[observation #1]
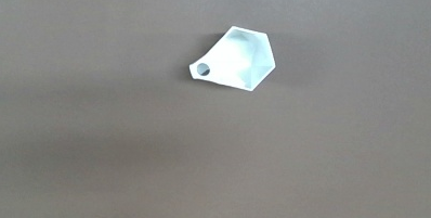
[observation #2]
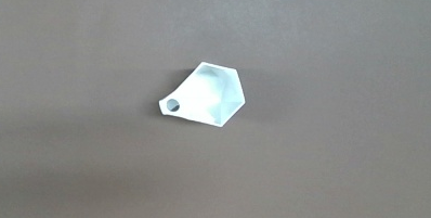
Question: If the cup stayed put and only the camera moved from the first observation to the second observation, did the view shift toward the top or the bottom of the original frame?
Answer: the top

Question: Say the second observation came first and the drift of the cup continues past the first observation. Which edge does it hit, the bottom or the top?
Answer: the top

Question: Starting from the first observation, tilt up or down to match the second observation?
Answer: up

